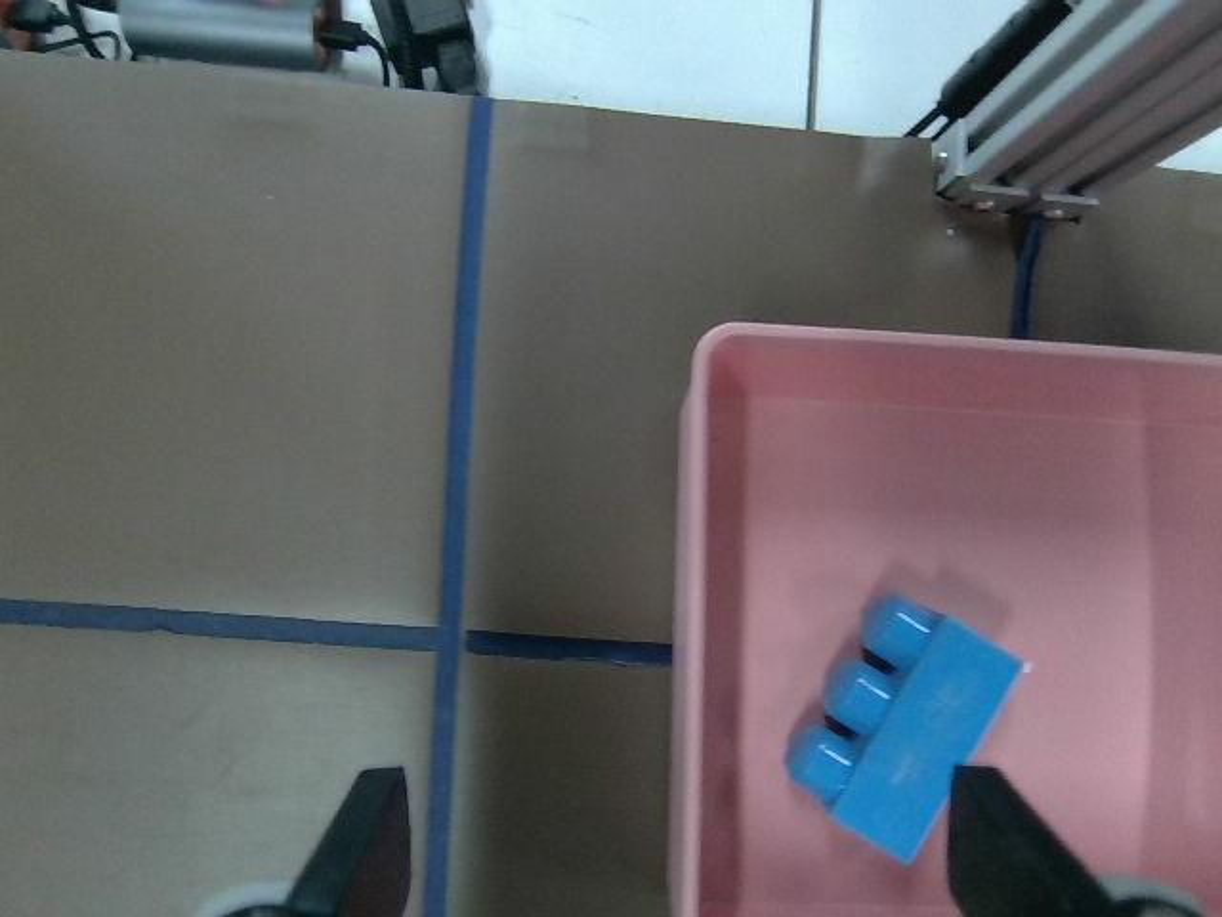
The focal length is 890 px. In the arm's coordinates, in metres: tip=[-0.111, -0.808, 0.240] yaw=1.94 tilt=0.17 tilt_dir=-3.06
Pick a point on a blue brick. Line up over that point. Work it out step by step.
Blue brick: pixel (919, 717)
Where the gripper would land: (623, 613)
Error right in the picture ≈ 0.114 m
Error up in the picture ≈ -0.035 m
Picture right, in the arm's axes = (cos(yaw), sin(yaw)) = (cos(1.94), sin(1.94)) = (-0.361, 0.933)
Picture up, in the arm's axes = (-sin(yaw), cos(yaw)) = (-0.933, -0.361)
Move = error right × picture right + error up × picture up = 0.114 × (-0.361, 0.933) + (-0.035) × (-0.933, -0.361) = (-0.008, 0.119) m
Goal = tip + move = (-0.111, -0.808) + (-0.008, 0.119) = (-0.119, -0.689) m
Length of the move = √((-0.008)² + 0.119²) = 0.119 m
Lined up before moving (within 0.02 m)? 0.119 ≥ 0.02, so no
